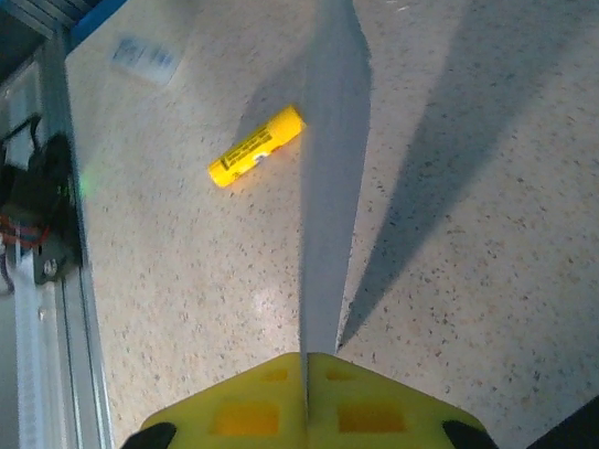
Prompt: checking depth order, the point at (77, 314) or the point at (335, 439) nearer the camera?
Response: point at (335, 439)

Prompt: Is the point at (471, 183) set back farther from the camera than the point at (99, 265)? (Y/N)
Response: N

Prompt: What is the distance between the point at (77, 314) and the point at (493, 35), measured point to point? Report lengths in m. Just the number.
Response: 0.469

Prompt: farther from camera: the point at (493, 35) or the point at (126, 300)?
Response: point at (126, 300)

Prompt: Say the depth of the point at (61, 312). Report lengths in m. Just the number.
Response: 0.470

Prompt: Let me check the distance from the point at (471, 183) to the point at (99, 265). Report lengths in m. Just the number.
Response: 0.378

